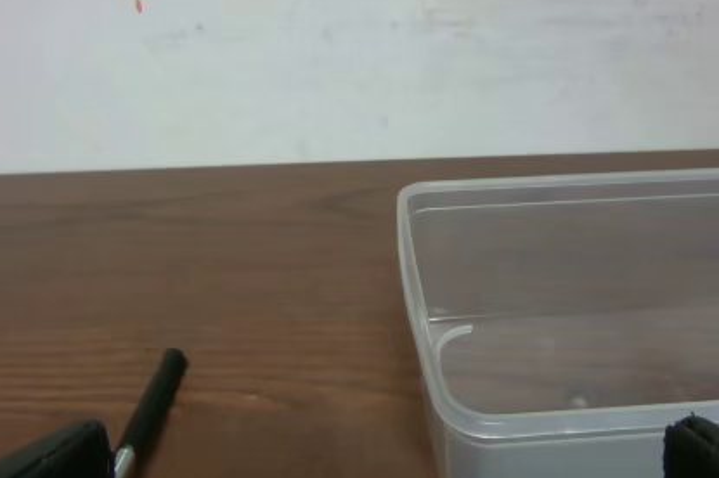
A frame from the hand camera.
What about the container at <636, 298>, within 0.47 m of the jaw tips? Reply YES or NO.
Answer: YES
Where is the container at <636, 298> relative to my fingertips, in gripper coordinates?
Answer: right by 0.170 m, down by 0.132 m and forward by 0.262 m
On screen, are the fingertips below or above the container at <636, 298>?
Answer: below
